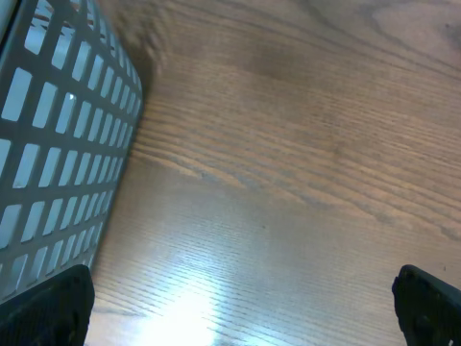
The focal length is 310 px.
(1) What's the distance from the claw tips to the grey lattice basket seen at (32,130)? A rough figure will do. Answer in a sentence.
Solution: The grey lattice basket seen at (32,130) is located 15 cm from the end effector's fingertips.
